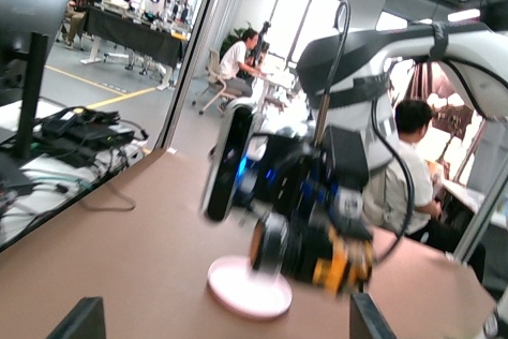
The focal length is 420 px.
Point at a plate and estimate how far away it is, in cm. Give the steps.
Pixel: (254, 294)
Opposite edges: (209, 268), (288, 309)
Apparent size = sqrt((288 - 209)^2 + (309 - 268)^2) = 89 px
Actual size ≈ 18.4 cm
Distance from the camera = focal length * actual size / apparent size = 420 * 18.4 / 89 = 86.8 cm
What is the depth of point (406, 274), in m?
1.239
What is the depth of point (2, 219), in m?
0.771
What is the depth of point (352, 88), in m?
0.456
